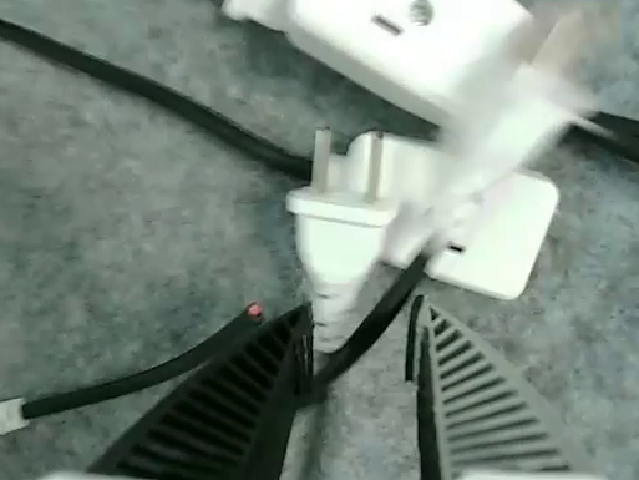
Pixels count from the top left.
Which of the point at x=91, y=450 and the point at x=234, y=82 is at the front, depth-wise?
point at x=234, y=82
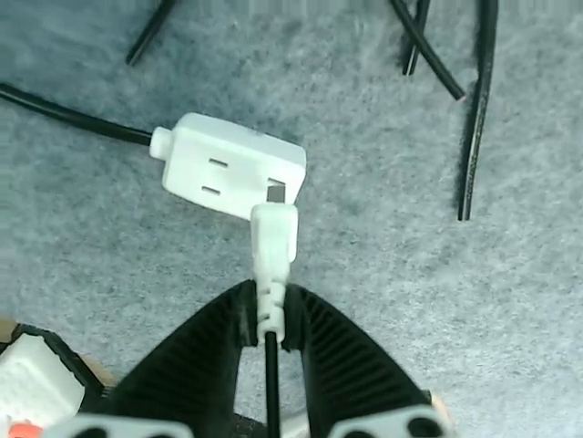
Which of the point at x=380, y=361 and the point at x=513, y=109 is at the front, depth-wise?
point at x=380, y=361
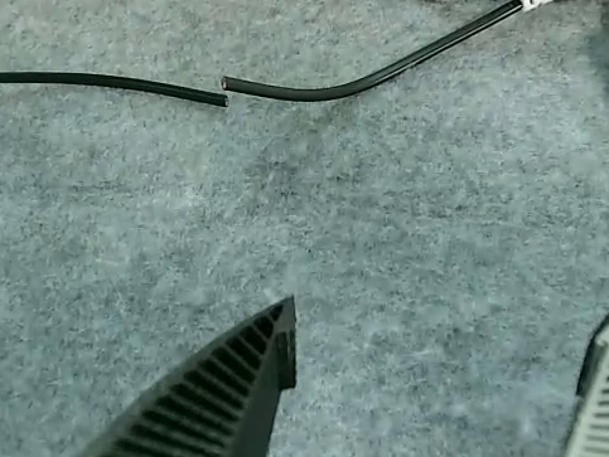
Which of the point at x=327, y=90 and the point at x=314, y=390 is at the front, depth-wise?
point at x=314, y=390
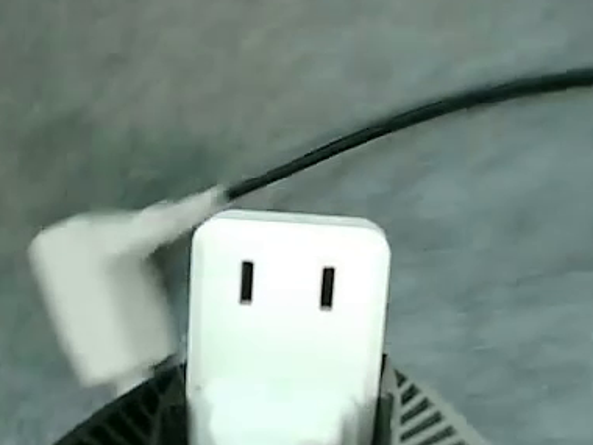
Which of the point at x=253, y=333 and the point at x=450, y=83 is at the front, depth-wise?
point at x=253, y=333
